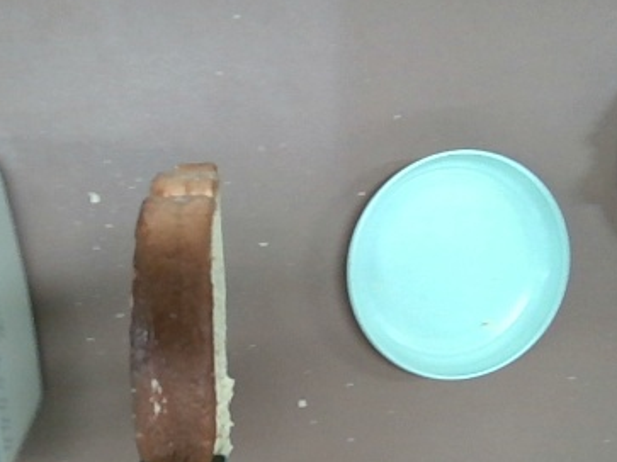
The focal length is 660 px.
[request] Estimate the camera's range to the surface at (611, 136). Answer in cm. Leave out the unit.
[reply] 63.1
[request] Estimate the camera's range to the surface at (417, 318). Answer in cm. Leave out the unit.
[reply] 59.4
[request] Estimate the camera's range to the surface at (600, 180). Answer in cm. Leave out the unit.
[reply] 63.3
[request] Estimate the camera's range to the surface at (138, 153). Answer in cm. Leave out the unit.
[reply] 52.9
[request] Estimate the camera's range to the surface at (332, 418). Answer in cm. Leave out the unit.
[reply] 59.2
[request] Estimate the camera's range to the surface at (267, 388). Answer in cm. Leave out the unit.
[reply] 57.5
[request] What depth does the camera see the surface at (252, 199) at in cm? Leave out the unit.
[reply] 55.6
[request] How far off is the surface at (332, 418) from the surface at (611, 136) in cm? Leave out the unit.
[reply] 35.7
